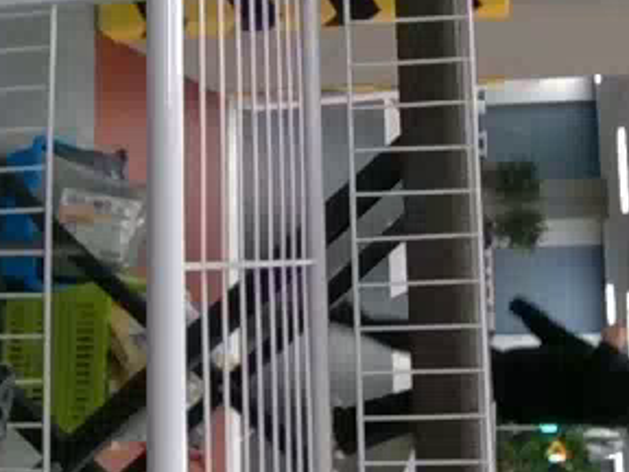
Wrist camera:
Prompt: What distance is point (x=457, y=81) from the camera at? (Unit: feet)
Response: 1.7

Prompt: Depth to point (x=95, y=230), please. (Unit: feet)
Response: 4.4

Prompt: Camera distance of point (x=429, y=182)? (Unit: feet)
Response: 1.7

Prompt: Which one is closer up, point (x=125, y=14) or point (x=73, y=199)?
Response: point (x=73, y=199)

Prompt: Tell me how far into the scene point (x=110, y=379) sits, measured from the camera. (Unit: feet)
Response: 4.1

Prompt: What's the length of the vector from point (x=95, y=230) to point (x=457, y=81)? (Unit: feet)
Response: 3.1

Prompt: Work out how far point (x=134, y=206) is from the camera's viewpoint. (Unit: feet)
Response: 4.5

Prompt: how far between point (x=125, y=14) and point (x=134, y=206)
(Unit: feet)
Response: 1.5

